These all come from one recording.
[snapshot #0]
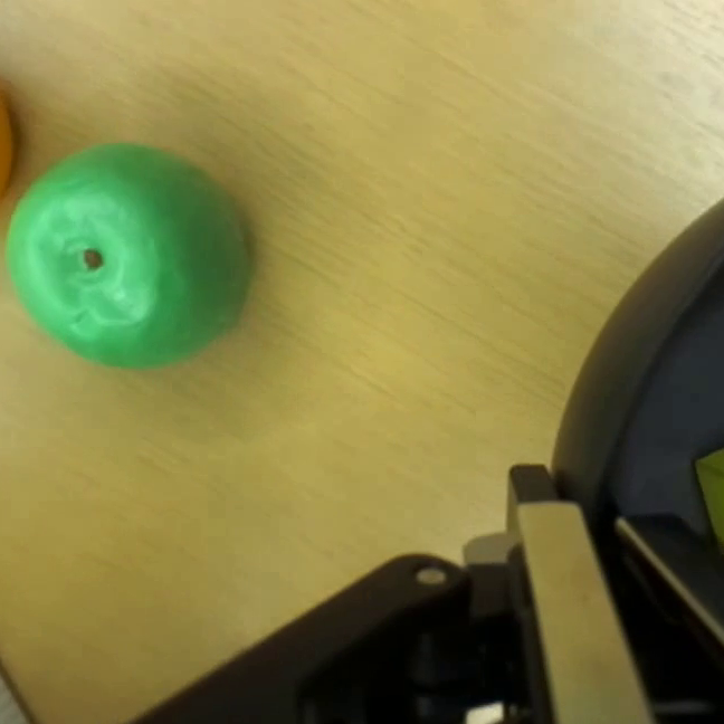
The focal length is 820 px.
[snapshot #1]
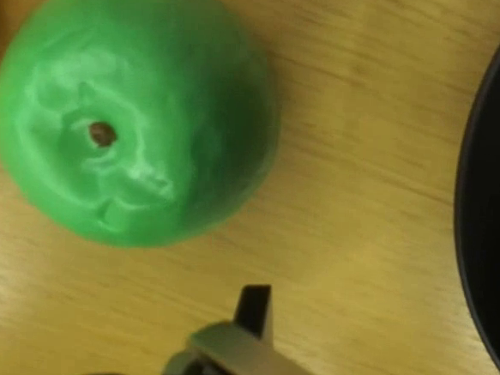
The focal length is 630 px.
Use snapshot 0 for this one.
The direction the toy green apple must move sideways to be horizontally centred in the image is right.
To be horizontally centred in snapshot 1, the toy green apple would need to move right.
